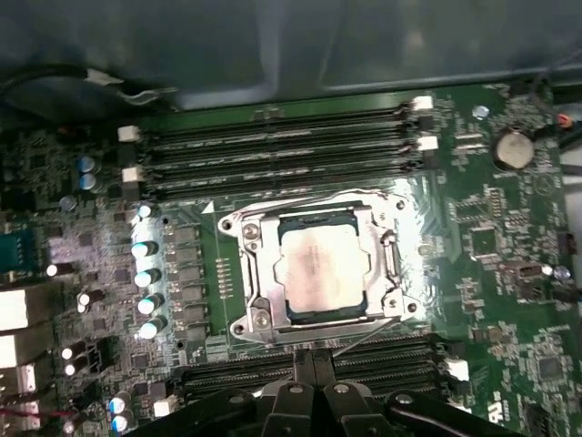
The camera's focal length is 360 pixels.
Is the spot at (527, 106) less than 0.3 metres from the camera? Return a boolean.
True

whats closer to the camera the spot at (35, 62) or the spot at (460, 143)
The spot at (35, 62).

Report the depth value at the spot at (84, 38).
About 0.124 metres.

